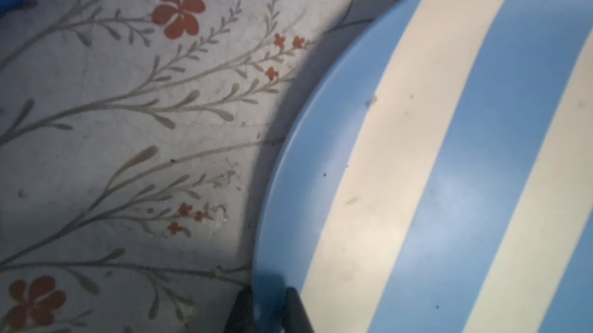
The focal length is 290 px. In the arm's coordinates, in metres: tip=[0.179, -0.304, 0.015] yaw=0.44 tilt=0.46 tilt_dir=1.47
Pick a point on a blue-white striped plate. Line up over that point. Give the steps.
Blue-white striped plate: at (468, 211)
Spot straight below the gripper: (263, 307)
Gap right in the image ~ 0.072 m
Gap up in the image ~ 0.027 m
Image right, in the arm's axes = (cos(yaw), sin(yaw)) = (cos(0.44), sin(0.44)) = (0.905, 0.426)
Image up, in the arm's axes = (-sin(yaw), cos(yaw)) = (-0.426, 0.905)
Move = gap right * image right + gap up * image up = 0.072 * (0.905, 0.426) + 0.027 * (-0.426, 0.905) = (0.054, 0.055) m
Target = tip + move = (0.179, -0.304) + (0.054, 0.055) = (0.233, -0.249) m
Distance to move = sqrt(0.054**2 + 0.055**2) = 0.077 m
Lined up before moving (within 0.02 m)? 0.077 >= 0.02, so no
